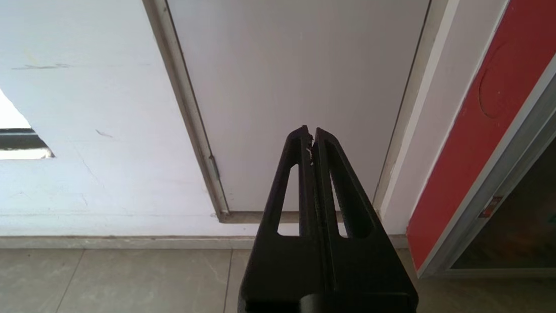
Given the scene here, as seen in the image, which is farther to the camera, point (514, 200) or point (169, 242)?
point (169, 242)

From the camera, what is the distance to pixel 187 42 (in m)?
0.696

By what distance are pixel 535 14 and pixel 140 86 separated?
765 millimetres

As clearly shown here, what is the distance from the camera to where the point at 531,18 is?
0.524 meters

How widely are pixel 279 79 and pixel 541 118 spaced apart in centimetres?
50.4

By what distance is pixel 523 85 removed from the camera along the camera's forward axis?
547mm

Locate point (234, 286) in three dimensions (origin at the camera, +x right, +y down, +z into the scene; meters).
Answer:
(-0.158, 0.466, 1.185)

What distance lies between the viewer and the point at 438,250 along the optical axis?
897mm

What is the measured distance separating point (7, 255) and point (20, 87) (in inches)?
36.92

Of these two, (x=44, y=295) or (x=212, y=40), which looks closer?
(x=212, y=40)

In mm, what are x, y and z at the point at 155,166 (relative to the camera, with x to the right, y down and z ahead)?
(-354, 29, 953)

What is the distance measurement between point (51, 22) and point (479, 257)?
120.3 cm

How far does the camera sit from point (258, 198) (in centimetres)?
111.5

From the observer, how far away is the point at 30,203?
1128 mm

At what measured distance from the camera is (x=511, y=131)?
22.77 inches

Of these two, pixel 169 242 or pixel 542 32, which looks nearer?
pixel 542 32

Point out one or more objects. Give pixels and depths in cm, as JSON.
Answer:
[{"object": "floor tiles", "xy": [85, 284], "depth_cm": 123.3}]

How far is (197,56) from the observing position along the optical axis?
28.35 inches
